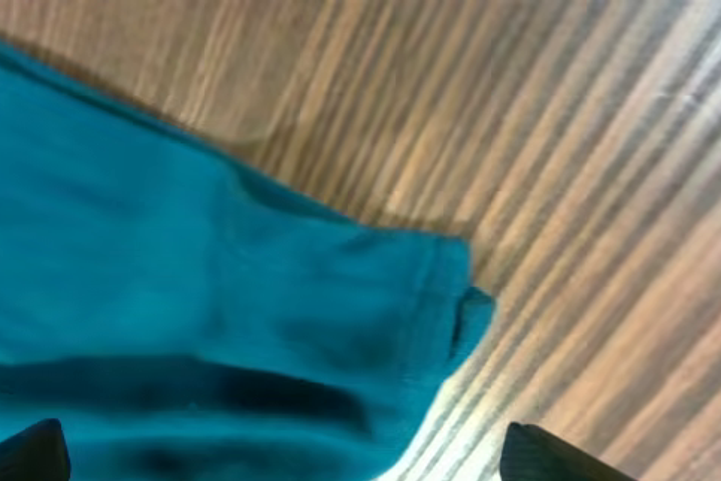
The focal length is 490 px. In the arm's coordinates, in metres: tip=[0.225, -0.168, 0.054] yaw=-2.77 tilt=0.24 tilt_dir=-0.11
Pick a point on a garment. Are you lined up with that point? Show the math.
Garment: pixel (82, 277)
Spot straight below the gripper: (340, 312)
Offset right in the image ≈ -0.094 m
Offset up in the image ≈ 0.004 m
Image right, in the arm's axes = (cos(yaw), sin(yaw)) = (cos(-2.77), sin(-2.77)) = (-0.932, -0.363)
Image up, in the arm's axes = (-sin(yaw), cos(yaw)) = (0.363, -0.932)
Move = offset right * image right + offset up * image up = -0.094 * (-0.932, -0.363) + 0.004 * (0.363, -0.932) = (0.089, 0.030) m
Goal = tip + move = (0.225, -0.168) + (0.089, 0.030) = (0.314, -0.138) m
Distance to move = sqrt(0.089^2 + 0.030^2) = 0.094 m
Lined up (within 0.02 m)? 0.094 >= 0.02, so no
